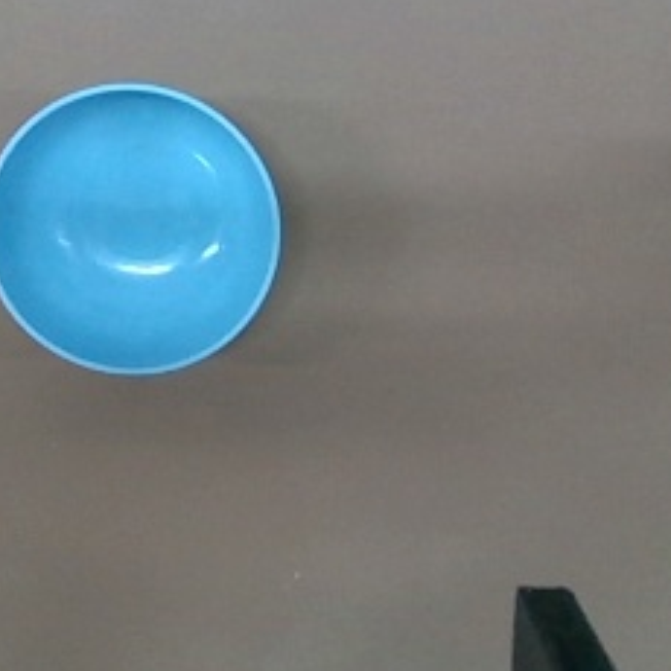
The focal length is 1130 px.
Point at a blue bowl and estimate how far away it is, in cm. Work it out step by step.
Location: (126, 202)
Edge pixels: (131, 86), (131, 371)
Size in pixels = 371 - 86 = 285 px
Physical size ≈ 13.4 cm
Depth = focal length * physical size / size in pixels = 1130 * 13.4 / 285 = 53.1 cm
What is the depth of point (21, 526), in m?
0.59
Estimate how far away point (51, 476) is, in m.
0.59
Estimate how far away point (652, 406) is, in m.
0.58
